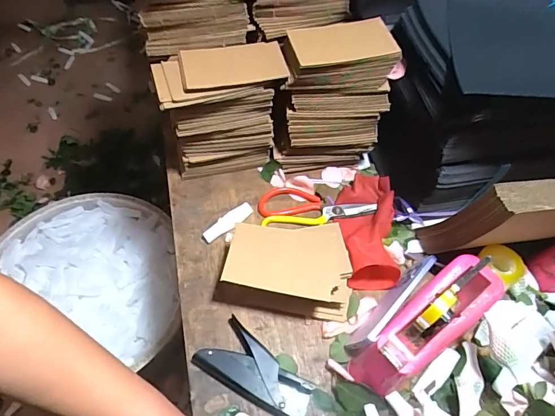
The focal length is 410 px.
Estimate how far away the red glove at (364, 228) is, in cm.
63.1
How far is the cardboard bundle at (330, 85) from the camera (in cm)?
64.1
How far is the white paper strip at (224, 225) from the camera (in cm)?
63.1
